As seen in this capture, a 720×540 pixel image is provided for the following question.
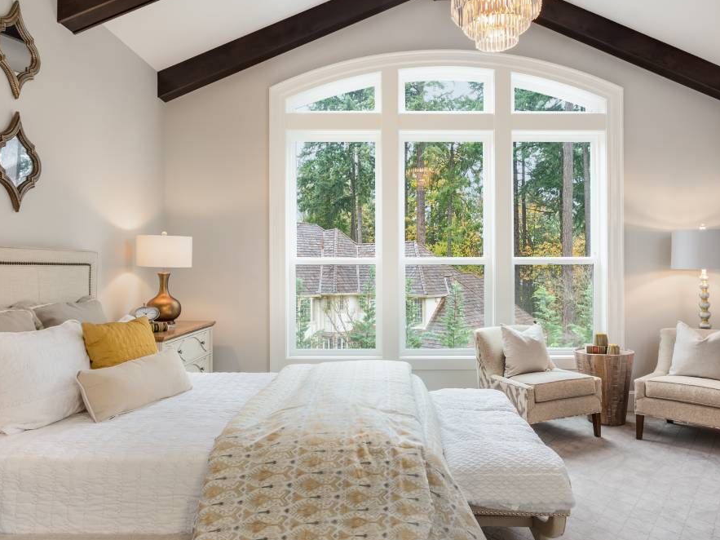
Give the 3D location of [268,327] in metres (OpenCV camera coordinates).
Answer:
(-0.77, 0.48, 4.37)

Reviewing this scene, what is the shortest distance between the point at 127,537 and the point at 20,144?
6.50 ft

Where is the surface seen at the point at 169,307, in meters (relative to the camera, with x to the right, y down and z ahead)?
(-1.30, 0.26, 3.53)

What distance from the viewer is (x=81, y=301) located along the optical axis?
2.74m

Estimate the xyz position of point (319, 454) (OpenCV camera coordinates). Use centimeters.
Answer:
(-13, 58, 164)

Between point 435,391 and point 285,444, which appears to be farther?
point 435,391

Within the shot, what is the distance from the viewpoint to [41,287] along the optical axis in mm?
2616

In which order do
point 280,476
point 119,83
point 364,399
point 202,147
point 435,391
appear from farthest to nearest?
1. point 202,147
2. point 119,83
3. point 435,391
4. point 364,399
5. point 280,476

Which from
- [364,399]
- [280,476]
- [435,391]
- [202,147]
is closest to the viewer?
[280,476]

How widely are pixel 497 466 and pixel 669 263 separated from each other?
3326 mm

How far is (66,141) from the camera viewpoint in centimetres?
295

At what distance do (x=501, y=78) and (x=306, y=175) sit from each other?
183 cm

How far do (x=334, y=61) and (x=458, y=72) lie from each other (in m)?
1.06

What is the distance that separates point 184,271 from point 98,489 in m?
2.90

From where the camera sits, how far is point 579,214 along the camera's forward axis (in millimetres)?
4619

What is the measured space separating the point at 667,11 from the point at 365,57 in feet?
7.30

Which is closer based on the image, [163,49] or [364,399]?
[364,399]

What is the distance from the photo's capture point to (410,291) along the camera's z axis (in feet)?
15.0

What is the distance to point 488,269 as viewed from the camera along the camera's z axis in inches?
179

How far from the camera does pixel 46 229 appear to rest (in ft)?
9.12

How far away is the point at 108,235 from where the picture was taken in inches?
134

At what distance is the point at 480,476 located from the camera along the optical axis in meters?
1.92

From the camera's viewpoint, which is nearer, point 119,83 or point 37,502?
point 37,502
